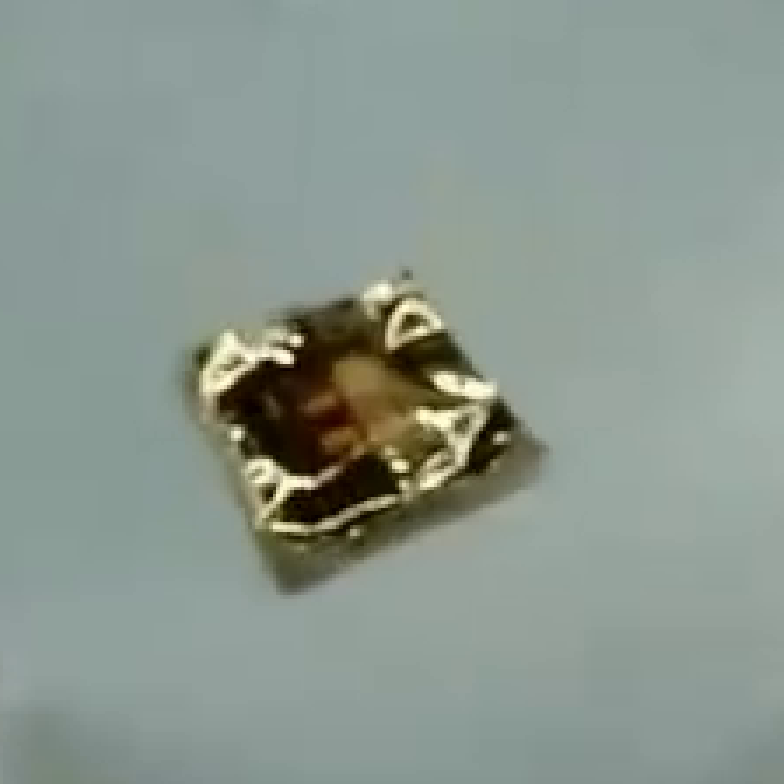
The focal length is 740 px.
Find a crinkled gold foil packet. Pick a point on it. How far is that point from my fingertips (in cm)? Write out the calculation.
Where the fingertips would meet: pixel (359, 624), depth: about 12.4 cm
Crinkled gold foil packet: pixel (355, 421), depth: about 16.6 cm
Forward = object depth - fingertip depth = 16.6 - 12.4 = 4.2 cm
Right of the fingertips: about -0.2 cm
Down from the fingertips: about -3.2 cm
Total distance = sqrt(forward^2 + right^2 + down^2) = sqrt(4.2^2 + (-0.2)^2 + (-3.2)^2) = 5.3 cm
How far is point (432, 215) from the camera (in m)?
0.212
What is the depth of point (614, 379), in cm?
17.7
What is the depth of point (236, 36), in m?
0.278
